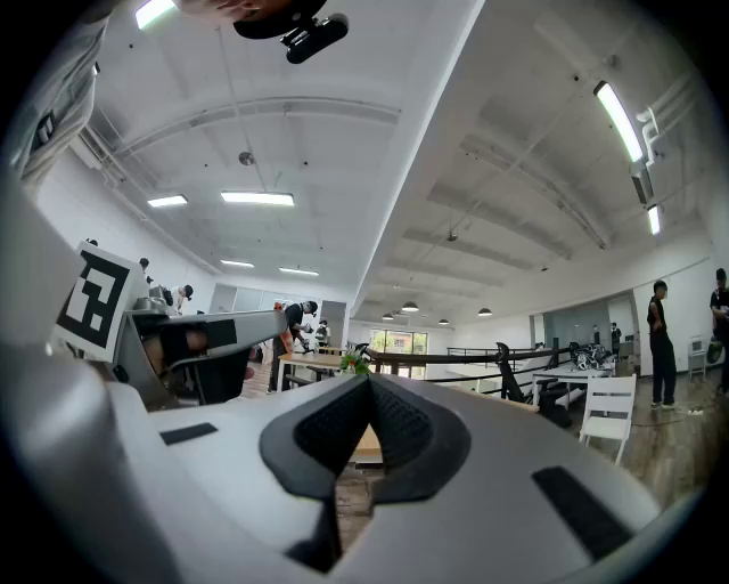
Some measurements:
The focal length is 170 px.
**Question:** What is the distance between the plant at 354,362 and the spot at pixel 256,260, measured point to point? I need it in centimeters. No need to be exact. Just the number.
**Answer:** 676

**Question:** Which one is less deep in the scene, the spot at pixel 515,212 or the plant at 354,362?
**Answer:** plant at 354,362

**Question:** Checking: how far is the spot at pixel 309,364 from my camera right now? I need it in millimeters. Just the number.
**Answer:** 2031

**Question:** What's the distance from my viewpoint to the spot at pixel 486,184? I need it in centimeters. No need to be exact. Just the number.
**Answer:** 233

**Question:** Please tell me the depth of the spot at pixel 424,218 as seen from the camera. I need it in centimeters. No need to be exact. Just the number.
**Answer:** 355

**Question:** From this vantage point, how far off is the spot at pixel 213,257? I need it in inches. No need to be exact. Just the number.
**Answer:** 205

